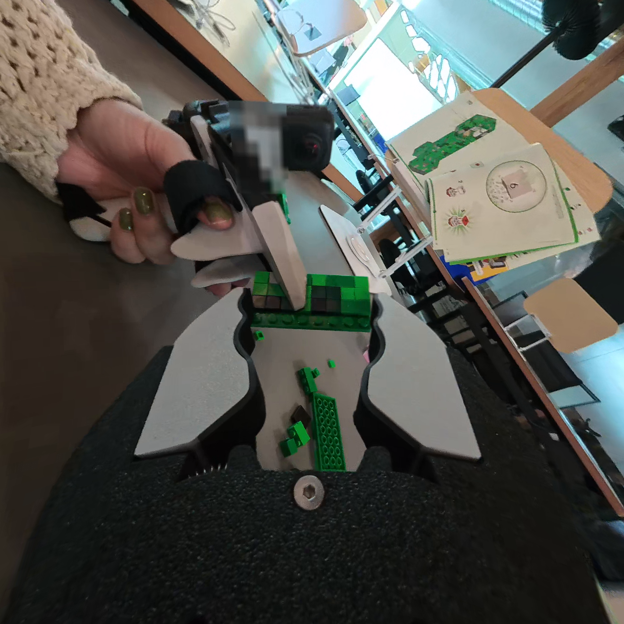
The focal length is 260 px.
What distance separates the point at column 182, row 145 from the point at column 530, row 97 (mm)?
I get 4896 mm.
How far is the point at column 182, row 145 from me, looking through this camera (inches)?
Around 5.8 in.
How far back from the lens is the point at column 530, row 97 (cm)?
325.1 cm from the camera.
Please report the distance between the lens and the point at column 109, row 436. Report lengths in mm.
Maybe 62 mm.
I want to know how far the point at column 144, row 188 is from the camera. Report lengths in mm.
145 mm.
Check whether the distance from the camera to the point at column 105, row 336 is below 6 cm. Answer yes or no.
no
